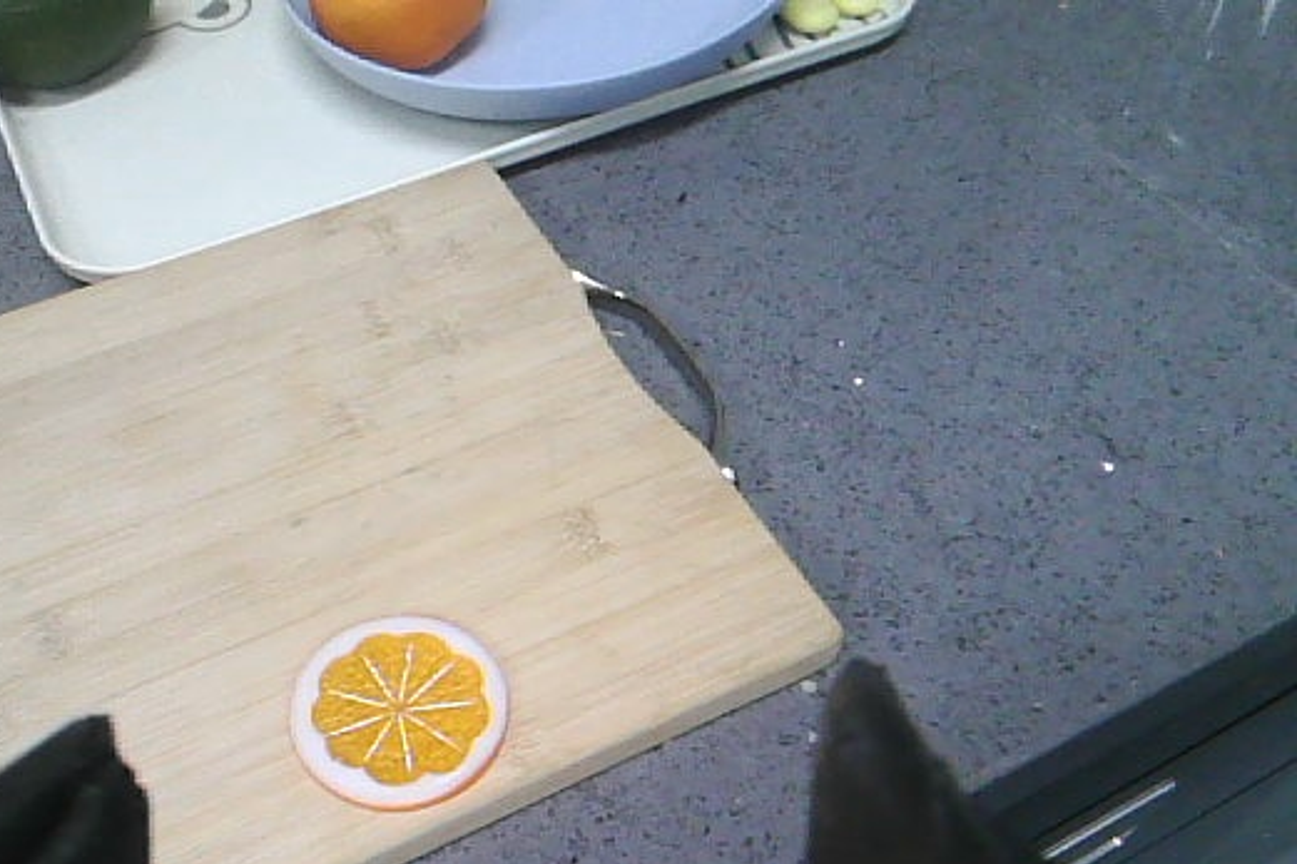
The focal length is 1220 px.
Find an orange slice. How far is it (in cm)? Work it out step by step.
Location: (397, 708)
Opposite edges: (292, 712), (506, 712)
Span in pixels = 506 - 292 = 214 px
Actual span ~ 5.7 cm
Distance from the camera = focal length * actual span / span in pixels = 1220 * 5.7 / 214 = 32.5 cm
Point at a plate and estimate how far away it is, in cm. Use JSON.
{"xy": [546, 61], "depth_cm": 52.6}
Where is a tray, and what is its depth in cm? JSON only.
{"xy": [220, 135], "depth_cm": 50.6}
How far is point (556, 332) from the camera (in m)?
0.411
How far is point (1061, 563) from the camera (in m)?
0.363
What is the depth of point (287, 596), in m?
0.353
